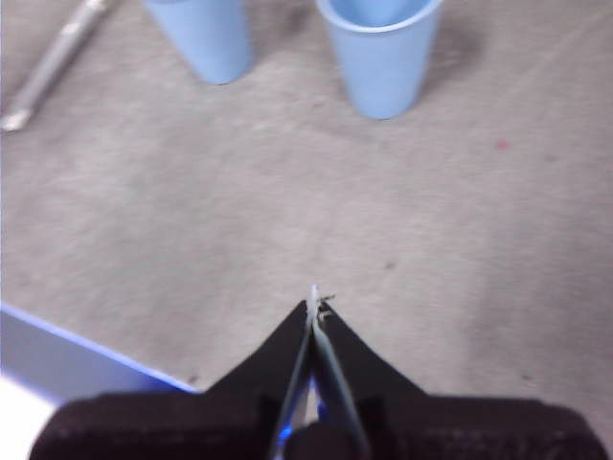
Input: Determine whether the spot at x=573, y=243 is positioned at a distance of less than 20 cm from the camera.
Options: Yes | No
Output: No
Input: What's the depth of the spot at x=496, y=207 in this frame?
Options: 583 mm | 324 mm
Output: 324 mm
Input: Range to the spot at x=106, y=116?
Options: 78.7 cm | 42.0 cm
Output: 42.0 cm
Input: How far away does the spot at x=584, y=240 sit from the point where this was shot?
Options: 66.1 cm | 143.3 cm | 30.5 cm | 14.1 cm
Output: 30.5 cm
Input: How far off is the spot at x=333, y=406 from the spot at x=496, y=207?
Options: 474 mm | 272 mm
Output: 272 mm
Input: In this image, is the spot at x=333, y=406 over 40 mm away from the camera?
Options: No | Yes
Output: Yes
